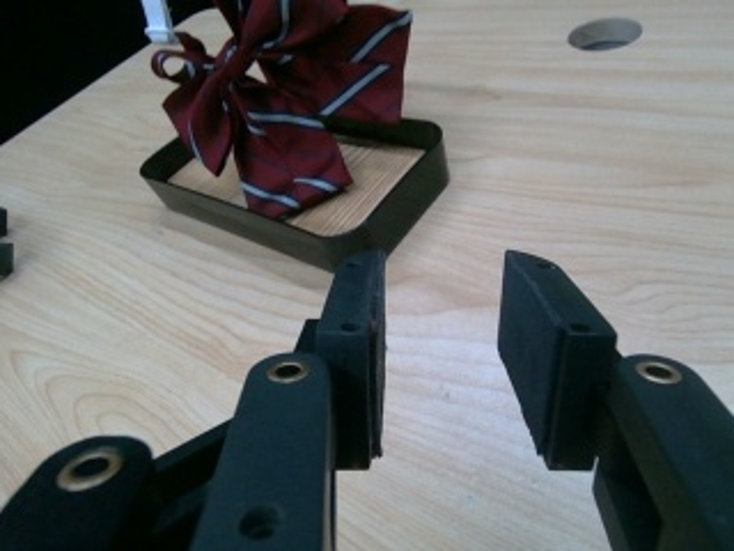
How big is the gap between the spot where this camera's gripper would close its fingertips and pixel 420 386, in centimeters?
10.1

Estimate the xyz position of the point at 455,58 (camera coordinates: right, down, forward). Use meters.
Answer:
(0.070, -0.170, 0.385)

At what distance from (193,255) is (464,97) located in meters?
0.208

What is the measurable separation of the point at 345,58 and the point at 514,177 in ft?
0.368

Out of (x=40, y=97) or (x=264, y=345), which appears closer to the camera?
(x=264, y=345)

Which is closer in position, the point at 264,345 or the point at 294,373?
the point at 294,373

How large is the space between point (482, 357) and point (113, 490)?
0.549 ft

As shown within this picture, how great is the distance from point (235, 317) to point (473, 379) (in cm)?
13.1

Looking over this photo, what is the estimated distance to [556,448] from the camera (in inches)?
3.06

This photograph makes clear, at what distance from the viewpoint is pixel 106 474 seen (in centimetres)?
5.8

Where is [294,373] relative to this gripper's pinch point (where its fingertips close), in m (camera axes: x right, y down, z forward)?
(-0.027, 0.008, -0.038)

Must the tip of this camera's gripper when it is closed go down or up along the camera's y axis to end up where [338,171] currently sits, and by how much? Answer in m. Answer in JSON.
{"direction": "up", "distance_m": 0.066}

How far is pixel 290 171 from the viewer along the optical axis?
294 mm

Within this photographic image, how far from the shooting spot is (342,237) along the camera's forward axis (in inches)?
9.29

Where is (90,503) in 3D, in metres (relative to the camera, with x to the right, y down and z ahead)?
(-0.028, 0.024, 0.053)

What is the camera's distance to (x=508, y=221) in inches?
9.84

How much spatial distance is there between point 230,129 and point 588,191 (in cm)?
19.8

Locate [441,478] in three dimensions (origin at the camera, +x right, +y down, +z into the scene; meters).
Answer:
(0.027, 0.073, 0.178)

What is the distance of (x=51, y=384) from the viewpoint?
275 millimetres

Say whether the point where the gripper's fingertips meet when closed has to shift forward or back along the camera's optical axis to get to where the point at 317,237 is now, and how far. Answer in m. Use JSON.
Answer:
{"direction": "forward", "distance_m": 0.129}

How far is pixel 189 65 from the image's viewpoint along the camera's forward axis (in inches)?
11.13

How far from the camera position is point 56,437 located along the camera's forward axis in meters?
0.249

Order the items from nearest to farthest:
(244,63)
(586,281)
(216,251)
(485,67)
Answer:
(586,281), (244,63), (216,251), (485,67)

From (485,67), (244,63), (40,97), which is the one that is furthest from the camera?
(40,97)

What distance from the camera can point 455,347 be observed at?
0.693ft

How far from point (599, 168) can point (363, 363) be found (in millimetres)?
230
